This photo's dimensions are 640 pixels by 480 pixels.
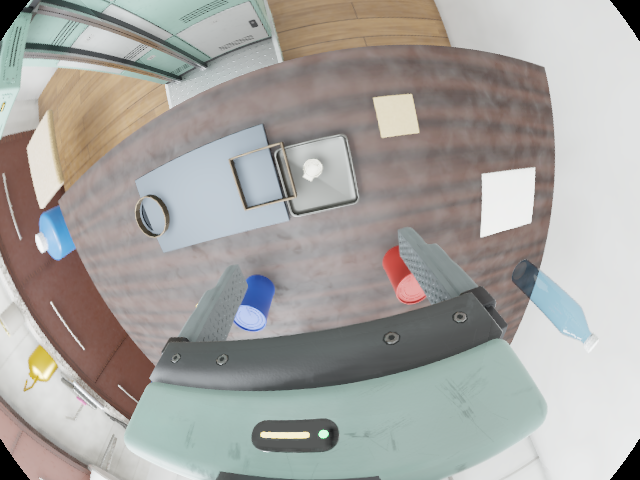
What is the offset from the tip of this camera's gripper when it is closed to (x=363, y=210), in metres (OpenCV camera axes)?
(0.072, -0.062, 0.210)

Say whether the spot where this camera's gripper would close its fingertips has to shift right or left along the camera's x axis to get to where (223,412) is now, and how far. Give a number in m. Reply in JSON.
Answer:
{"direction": "left", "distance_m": 0.023}

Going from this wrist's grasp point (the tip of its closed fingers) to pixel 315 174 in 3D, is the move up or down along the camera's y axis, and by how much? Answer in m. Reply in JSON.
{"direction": "up", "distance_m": 0.109}

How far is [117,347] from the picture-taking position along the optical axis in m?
1.361

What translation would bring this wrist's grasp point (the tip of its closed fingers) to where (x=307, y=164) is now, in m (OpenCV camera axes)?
(-0.017, -0.123, 0.164)

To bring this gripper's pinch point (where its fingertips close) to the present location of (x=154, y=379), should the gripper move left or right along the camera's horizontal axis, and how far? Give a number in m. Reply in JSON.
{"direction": "left", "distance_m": 0.054}

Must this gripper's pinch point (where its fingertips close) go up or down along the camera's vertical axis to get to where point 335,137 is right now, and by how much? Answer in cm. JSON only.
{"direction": "up", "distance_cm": 16.4}

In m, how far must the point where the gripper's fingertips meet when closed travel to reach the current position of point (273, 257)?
0.260

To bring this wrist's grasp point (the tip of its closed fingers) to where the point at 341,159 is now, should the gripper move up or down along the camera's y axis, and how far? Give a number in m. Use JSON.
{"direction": "up", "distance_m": 0.135}

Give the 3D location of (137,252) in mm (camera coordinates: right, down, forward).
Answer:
(-412, 28, 397)

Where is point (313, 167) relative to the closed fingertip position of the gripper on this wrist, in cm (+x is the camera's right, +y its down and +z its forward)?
(-0.8, -11.8, 16.4)

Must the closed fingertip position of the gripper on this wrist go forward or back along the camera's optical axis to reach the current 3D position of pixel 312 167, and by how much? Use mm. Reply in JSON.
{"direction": "forward", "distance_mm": 164}

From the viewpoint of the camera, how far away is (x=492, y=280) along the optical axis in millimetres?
429

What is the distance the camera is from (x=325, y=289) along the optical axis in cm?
42.7

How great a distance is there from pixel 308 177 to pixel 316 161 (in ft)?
0.086

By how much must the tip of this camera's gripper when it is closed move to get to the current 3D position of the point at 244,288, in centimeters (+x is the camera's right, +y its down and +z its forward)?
(-5.3, 2.1, 0.1)

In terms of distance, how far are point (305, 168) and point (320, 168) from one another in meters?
0.022

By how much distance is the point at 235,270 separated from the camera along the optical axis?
146 mm

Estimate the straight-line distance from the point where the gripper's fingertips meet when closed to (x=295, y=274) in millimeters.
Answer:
269

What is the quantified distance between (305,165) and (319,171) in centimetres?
2.2
